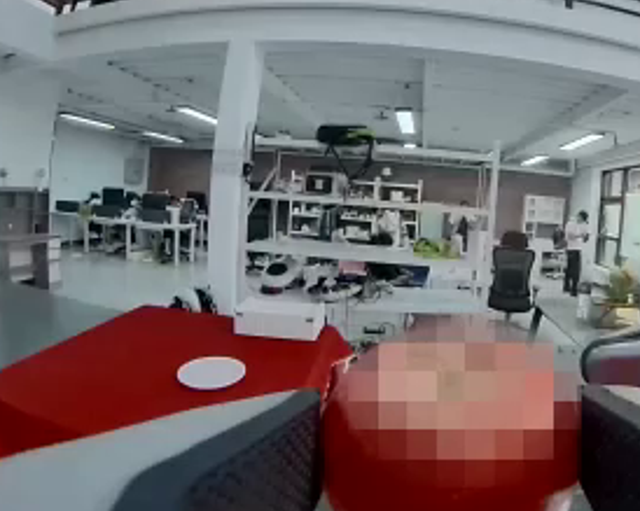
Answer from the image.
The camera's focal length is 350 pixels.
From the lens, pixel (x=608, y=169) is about 4.8 metres away.
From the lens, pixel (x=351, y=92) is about 4.5 metres away.
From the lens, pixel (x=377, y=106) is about 5.0 metres away.
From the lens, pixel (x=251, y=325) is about 1.1 metres away.
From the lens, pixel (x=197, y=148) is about 7.5 metres away.
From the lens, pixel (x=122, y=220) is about 6.8 metres away.
